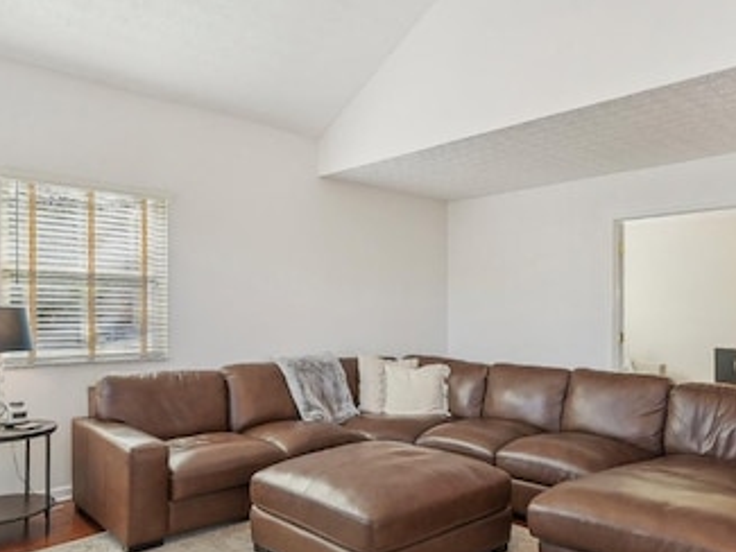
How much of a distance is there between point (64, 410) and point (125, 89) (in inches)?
87.4

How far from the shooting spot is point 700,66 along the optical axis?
2.90 meters

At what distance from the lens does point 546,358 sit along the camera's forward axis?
543 centimetres

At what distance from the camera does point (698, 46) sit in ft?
9.55

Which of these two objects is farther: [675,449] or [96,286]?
[96,286]

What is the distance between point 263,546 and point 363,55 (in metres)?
3.48

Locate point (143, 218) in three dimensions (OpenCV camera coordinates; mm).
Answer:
(-1566, -387, 4438)

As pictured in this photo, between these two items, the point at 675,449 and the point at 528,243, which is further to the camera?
the point at 528,243

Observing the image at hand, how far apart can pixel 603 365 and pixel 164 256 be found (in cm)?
365

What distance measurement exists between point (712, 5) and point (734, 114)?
85cm

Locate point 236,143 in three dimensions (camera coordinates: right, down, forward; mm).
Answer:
(-1015, -1028, 4953)

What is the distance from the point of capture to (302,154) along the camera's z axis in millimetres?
5346

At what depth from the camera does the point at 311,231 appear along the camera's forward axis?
538 cm

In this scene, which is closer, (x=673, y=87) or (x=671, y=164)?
(x=673, y=87)

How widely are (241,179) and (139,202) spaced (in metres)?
0.84

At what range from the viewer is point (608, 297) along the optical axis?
498cm

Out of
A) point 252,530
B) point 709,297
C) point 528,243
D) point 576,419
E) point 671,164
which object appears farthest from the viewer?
point 709,297

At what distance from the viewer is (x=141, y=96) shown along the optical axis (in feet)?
14.7

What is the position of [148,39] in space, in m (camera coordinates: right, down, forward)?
(-1.34, -1.45, 3.98)

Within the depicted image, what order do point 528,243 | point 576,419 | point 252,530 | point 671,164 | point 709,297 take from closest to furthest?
point 252,530 < point 576,419 < point 671,164 < point 528,243 < point 709,297

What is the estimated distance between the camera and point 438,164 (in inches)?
191

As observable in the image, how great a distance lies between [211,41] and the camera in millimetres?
4122

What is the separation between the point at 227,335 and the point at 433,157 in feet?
7.00
